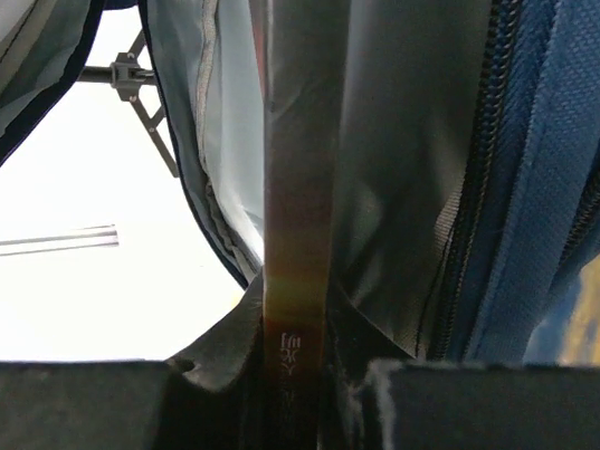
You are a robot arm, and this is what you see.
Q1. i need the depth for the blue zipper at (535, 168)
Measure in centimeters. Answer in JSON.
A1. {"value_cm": 8.9}

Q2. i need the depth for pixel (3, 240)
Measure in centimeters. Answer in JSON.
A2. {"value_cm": 82.3}

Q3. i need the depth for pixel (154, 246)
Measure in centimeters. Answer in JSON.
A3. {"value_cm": 65.7}

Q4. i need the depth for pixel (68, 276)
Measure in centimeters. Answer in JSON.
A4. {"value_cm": 85.3}

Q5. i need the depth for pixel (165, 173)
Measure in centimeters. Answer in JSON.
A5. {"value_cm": 56.9}

